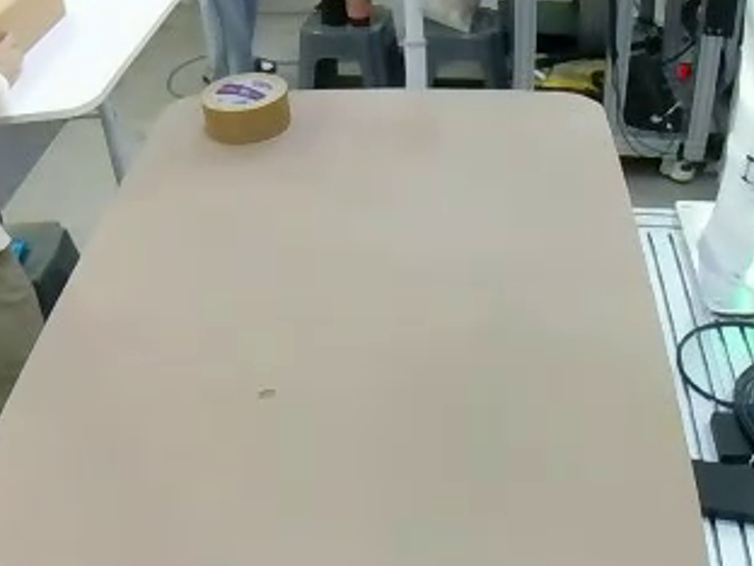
If the box at x=22, y=3 had to go to where the tape roll at x=247, y=102 is, what would the move be in the camera's left/right, up/down and forward/back directions? In metres, please. Use signs: + is right and up and forward. Answer in JSON.
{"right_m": 0.449, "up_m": -0.335, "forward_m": -0.313}
is the tape roll narrow enough for a gripper opening of 0.05 metres? Answer in JSON.
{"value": false}
